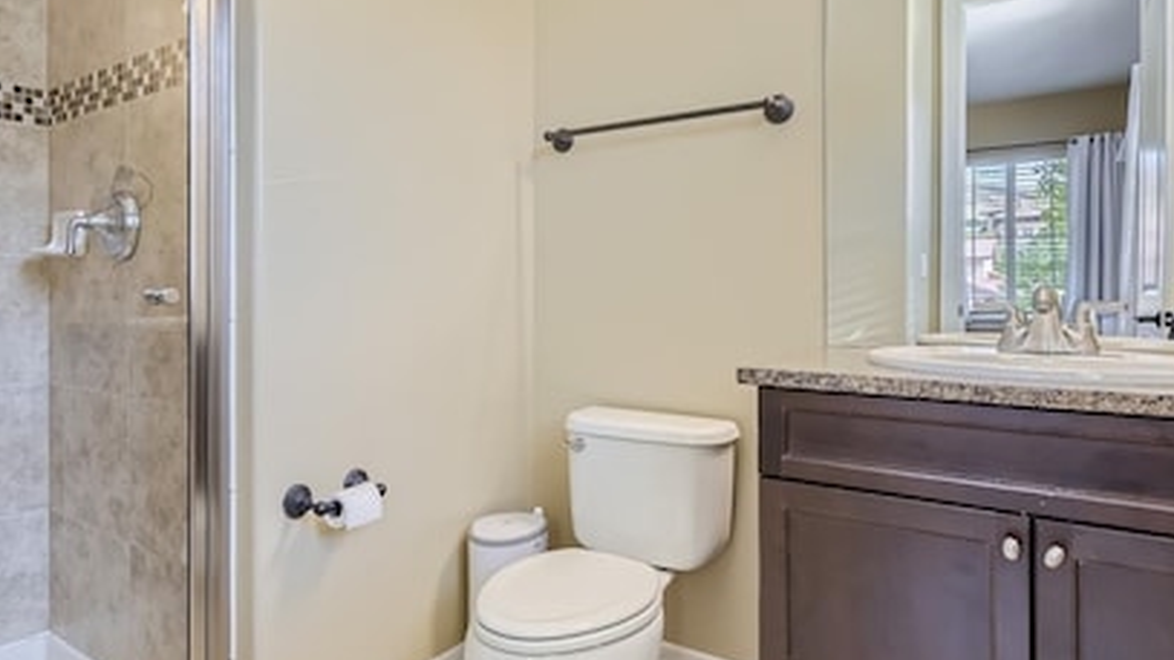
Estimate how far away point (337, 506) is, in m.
1.604
